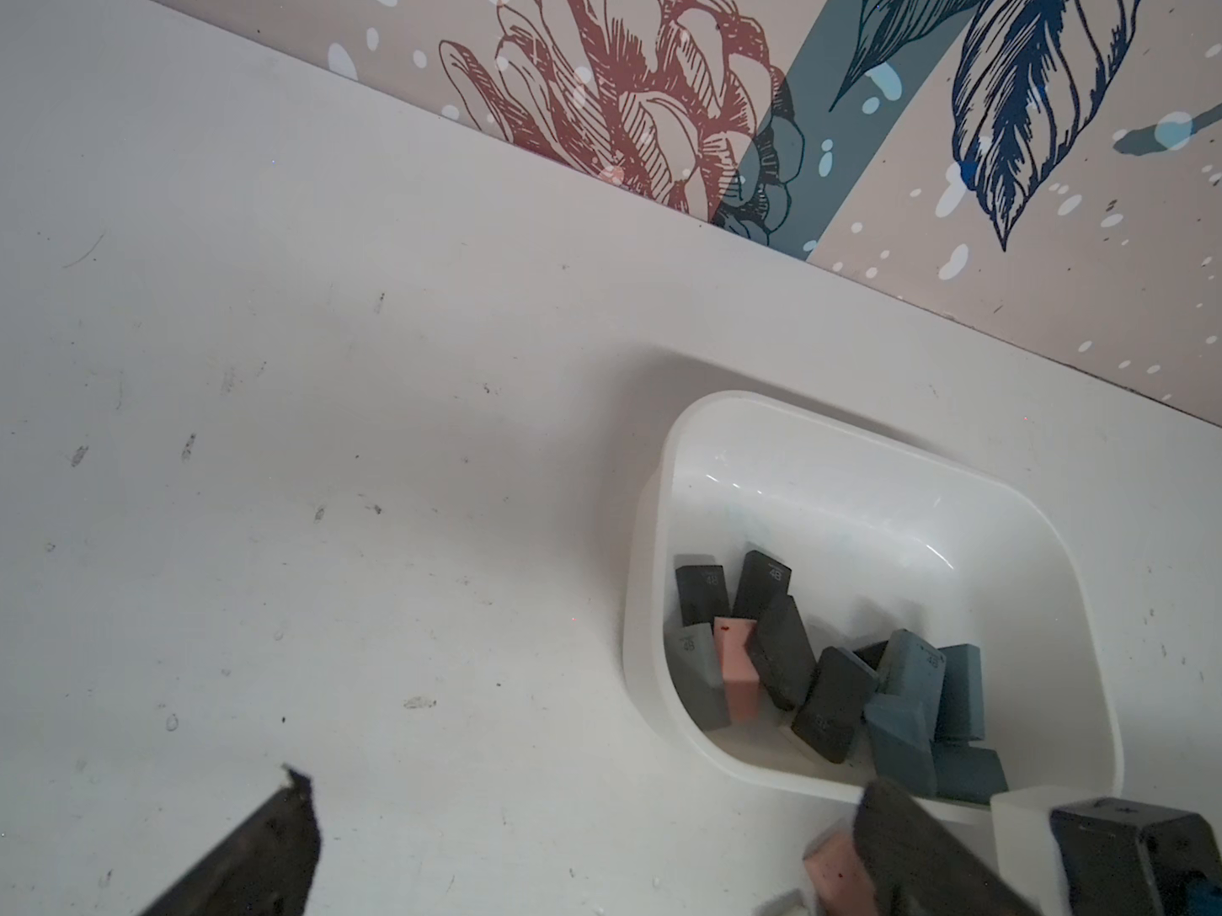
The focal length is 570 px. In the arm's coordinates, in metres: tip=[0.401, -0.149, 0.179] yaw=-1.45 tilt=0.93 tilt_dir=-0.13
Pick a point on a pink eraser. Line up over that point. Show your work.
Pink eraser: at (838, 876)
Going straight down, the gripper lands at: (455, 779)
Error right in the image ~ 0.178 m
Error up in the image ~ -0.040 m
Image right, in the arm's axes = (cos(yaw), sin(yaw)) = (cos(-1.45), sin(-1.45)) = (0.121, -0.993)
Image up, in the arm's axes = (-sin(yaw), cos(yaw)) = (0.993, 0.121)
Move = error right * image right + error up * image up = 0.178 * (0.121, -0.993) + (-0.040) * (0.993, 0.121) = (-0.018, -0.182) m
Goal = tip + move = (0.401, -0.149) + (-0.018, -0.182) = (0.383, -0.331) m
Distance to move = sqrt((-0.018)**2 + (-0.182)**2) = 0.183 m
Lined up already (within 0.02 m)? 0.183 >= 0.02, so no
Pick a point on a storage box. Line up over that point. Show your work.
Storage box: at (737, 412)
Going straight down, the gripper lands at: (455, 779)
Error right in the image ~ 0.117 m
Error up in the image ~ 0.154 m
Image right, in the arm's axes = (cos(yaw), sin(yaw)) = (cos(-1.45), sin(-1.45)) = (0.121, -0.993)
Image up, in the arm's axes = (-sin(yaw), cos(yaw)) = (0.993, 0.121)
Move = error right * image right + error up * image up = 0.117 * (0.121, -0.993) + 0.154 * (0.993, 0.121) = (0.167, -0.098) m
Goal = tip + move = (0.401, -0.149) + (0.167, -0.098) = (0.568, -0.247) m
Distance to move = sqrt(0.167**2 + (-0.098)**2) = 0.194 m
Lined up already (within 0.02 m)? 0.194 >= 0.02, so no
